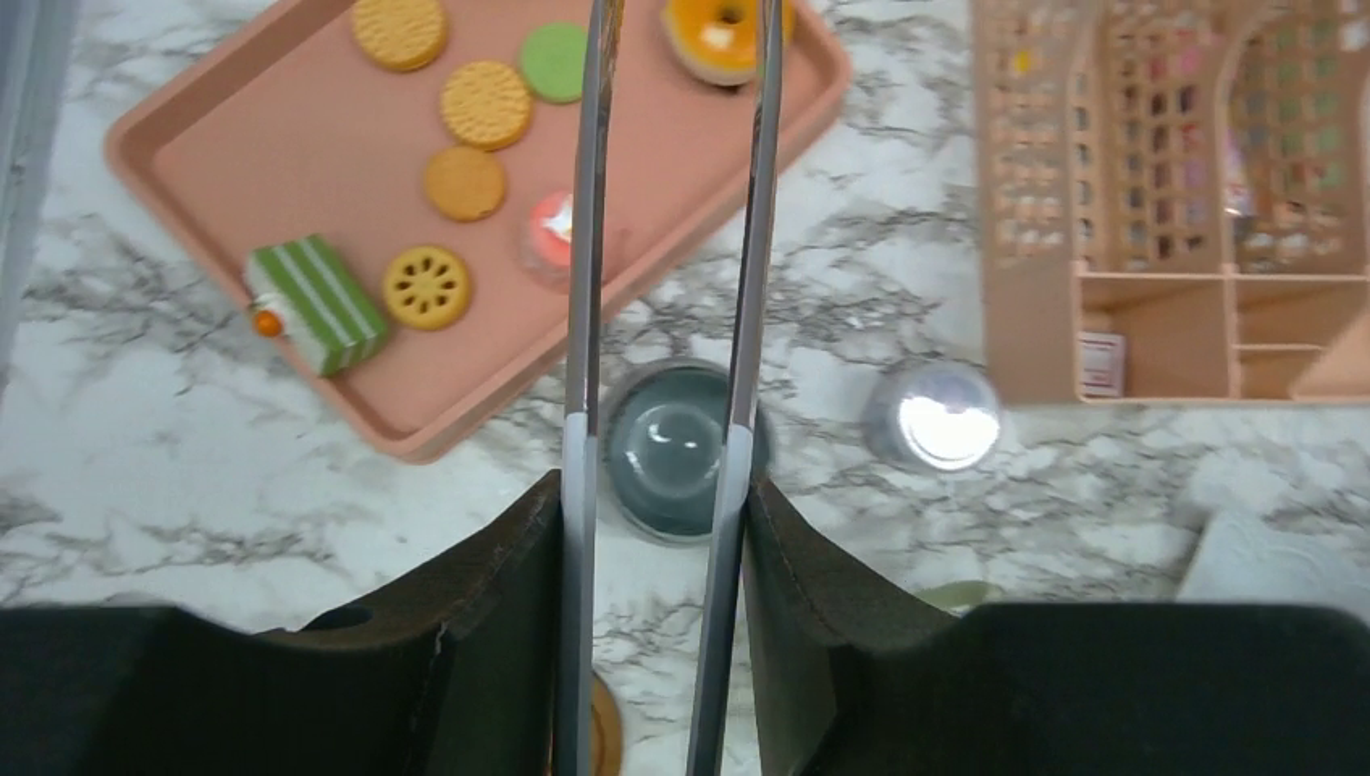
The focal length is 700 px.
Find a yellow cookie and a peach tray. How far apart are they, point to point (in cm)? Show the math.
Yellow cookie: pixel (487, 101), depth ≈ 37.5 cm
Peach tray: pixel (273, 149), depth ≈ 37.5 cm
Difference across the image ≈ 11.9 cm
Depth difference = 37.5 - 37.5 = 0.0 cm
Total distance = sqrt(difference across the image^2 + depth difference^2) = sqrt(11.9^2 + 0.0^2) = 11.9 cm
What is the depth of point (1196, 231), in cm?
36.3
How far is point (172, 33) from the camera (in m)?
0.388
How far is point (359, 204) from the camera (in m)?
0.378
